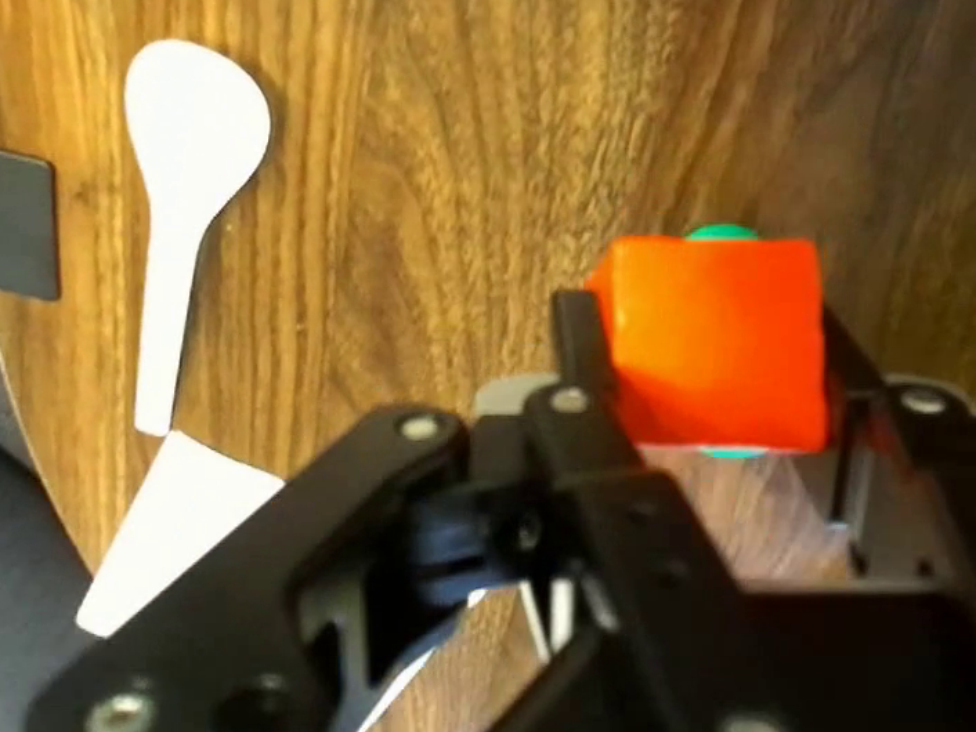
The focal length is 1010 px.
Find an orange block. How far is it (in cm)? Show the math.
Location: (709, 300)
Edges: (610, 343), (823, 343)
Size in pixels = 823 − 610 = 213 px
True size ≈ 3.0 cm
Distance = focal length × true size ÷ size in pixels = 1010 × 3.0 ÷ 213 = 14.2 cm
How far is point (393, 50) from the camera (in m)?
0.257
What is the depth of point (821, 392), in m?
0.141
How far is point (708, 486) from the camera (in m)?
0.327
